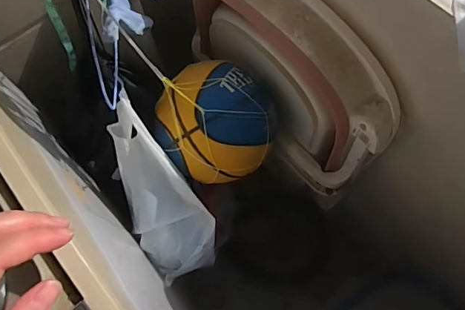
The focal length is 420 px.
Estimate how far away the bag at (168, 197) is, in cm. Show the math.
Endpoints: (109, 125), (206, 266)
Actual size ≈ 29.9 cm
Size in the image = √((206 - 109)² + (266 - 125)²) = 171 px
Depth = focal length · actual size / size in the image = 420 · 29.9 / 171 = 73.4 cm
